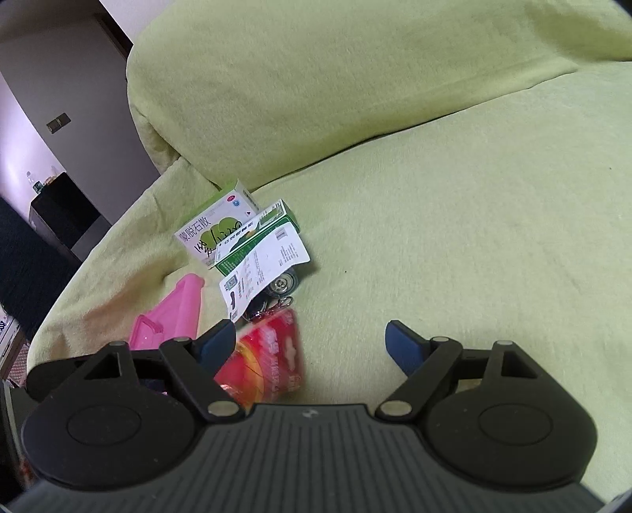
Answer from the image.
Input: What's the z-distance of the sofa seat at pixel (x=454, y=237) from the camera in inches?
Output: 8.1 inches.
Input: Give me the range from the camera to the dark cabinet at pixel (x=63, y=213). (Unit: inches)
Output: 48.2 inches.
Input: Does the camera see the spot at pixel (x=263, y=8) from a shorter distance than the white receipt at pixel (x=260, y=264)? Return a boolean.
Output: False
